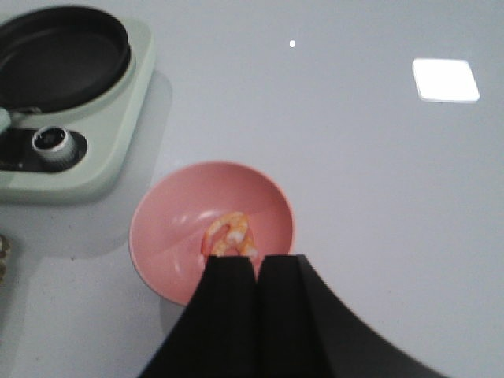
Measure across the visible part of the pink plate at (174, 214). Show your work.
Actual size: about 13.5 cm
Edge pixels: (133, 261), (279, 189)
Size in pixels = sqrt((279 - 133)^2 + (261 - 189)^2) = 163 px
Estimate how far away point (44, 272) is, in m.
0.359
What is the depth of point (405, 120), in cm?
46.9
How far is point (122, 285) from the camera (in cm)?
35.2
